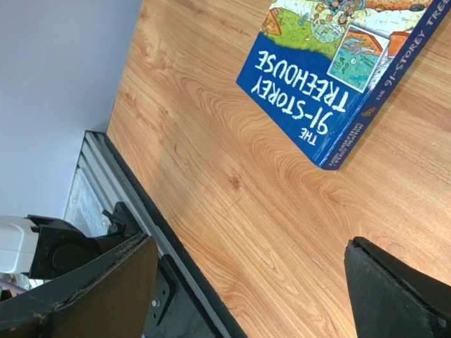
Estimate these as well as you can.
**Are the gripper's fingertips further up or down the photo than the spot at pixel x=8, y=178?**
The gripper's fingertips are further down in the photo.

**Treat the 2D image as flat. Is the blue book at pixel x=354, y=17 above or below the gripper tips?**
The blue book at pixel x=354, y=17 appears above the gripper tips in the 2D image.

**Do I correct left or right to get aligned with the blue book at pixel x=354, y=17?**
Right for the blue book at pixel x=354, y=17.

